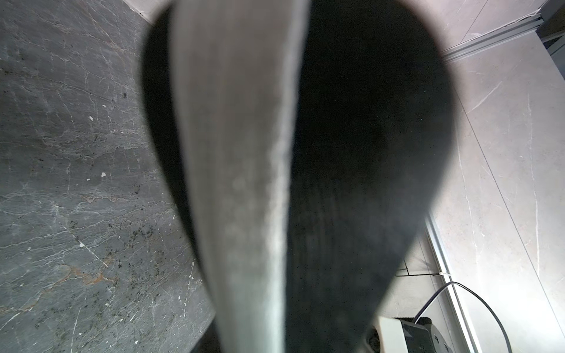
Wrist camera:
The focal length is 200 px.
Looking at the spot at pixel 134,166 and the spot at pixel 511,122, the camera sits closer to the spot at pixel 134,166.
Looking at the spot at pixel 487,300 and the spot at pixel 55,39, the camera sits closer to the spot at pixel 55,39.
Looking at the spot at pixel 435,233 and the spot at pixel 162,236, the camera sits closer to the spot at pixel 162,236.
The camera is separated from the spot at pixel 151,337 by 9.9 in.
The estimated distance from the spot at pixel 151,337 to the spot at pixel 134,166 is 8.4 in.
Measured point to point, the spot at pixel 511,122 and the spot at pixel 487,300 are 20.4 in apart.
The actual distance between the spot at pixel 55,39 and the spot at pixel 162,236 is close to 10.4 in.
